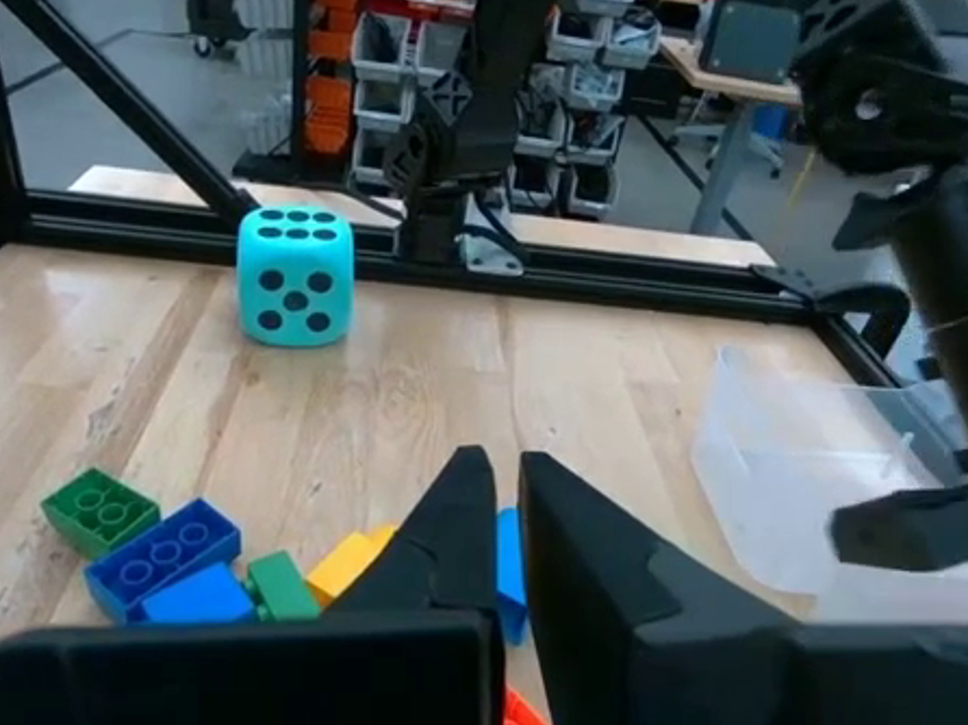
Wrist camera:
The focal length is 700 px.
Which is safer from a crop that removes the bottom part of the photo, the green brick at [100, 513] or the die at [294, 237]?
The die.
Were the two exactly the same model, which would appear bigger in this gripper's view, the die at [294, 237] or the green brick at [100, 513]?
The green brick.
From the camera's view, to catch the die at [294, 237] before it topples sideways into the green brick at [100, 513], put the support on its left or right side?
Left.
Is the list [the die at [294, 237], the green brick at [100, 513]] already sorted by image x from largest to smallest, with x growing rightward?
Yes.
Would an on-camera flash light the green brick at [100, 513] more strongly than the die at [294, 237]?
Yes.
Is it a mistake to think the green brick at [100, 513] is smaller in real life than the die at [294, 237]?
No.
